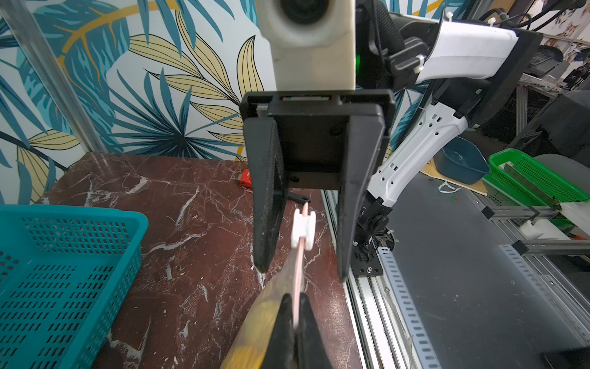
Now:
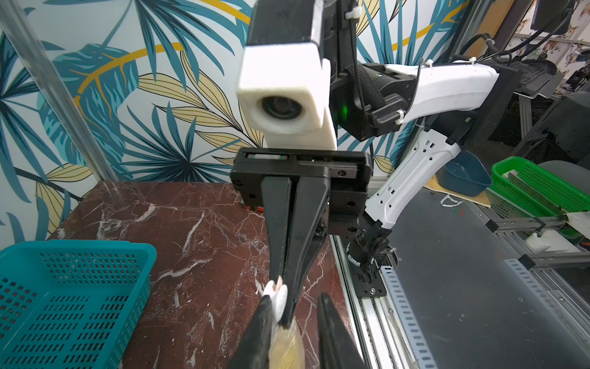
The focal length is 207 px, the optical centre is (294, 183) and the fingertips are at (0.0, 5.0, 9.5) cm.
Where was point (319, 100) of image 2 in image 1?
out of view
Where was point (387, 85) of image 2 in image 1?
[408, 25]
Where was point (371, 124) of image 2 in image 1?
[387, 72]
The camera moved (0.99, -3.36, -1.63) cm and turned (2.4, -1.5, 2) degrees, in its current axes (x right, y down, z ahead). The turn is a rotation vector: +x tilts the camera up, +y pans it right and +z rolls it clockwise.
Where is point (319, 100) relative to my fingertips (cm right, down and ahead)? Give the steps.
Match in image 1: out of view, so can't triangulate
Depth by eye ≈ 8.3 cm
Right of the camera ≈ 1.0 cm
Down from the camera ≈ -3.1 cm
Offset = (right, down, depth) - fingertips = (1.0, -3.1, 8.3) - (0.0, 5.0, 9.5) = (1.0, -8.1, -1.2) cm
If I closed now, would that point be between the fingertips? no
